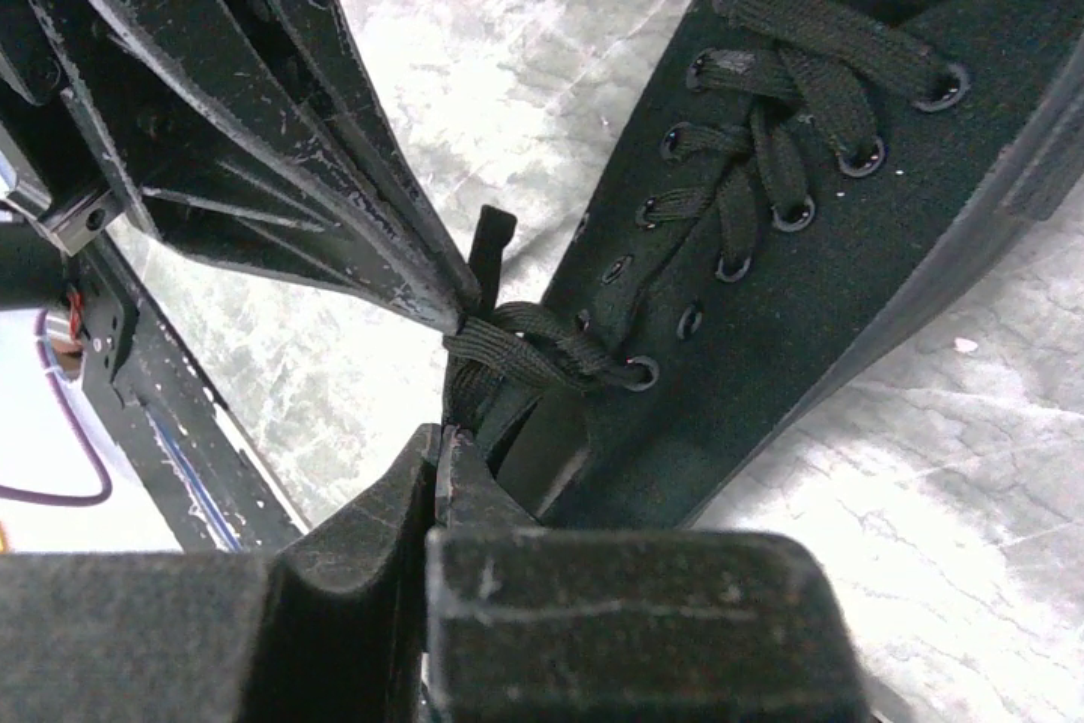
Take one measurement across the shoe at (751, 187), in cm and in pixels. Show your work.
True span ≈ 8.4 cm
Edges: (654, 76), (891, 347)
Span in the image = √((891 - 654)² + (347 - 76)²) = 360 px
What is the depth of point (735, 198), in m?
0.136
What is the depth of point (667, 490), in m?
0.170
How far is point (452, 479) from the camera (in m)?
0.108
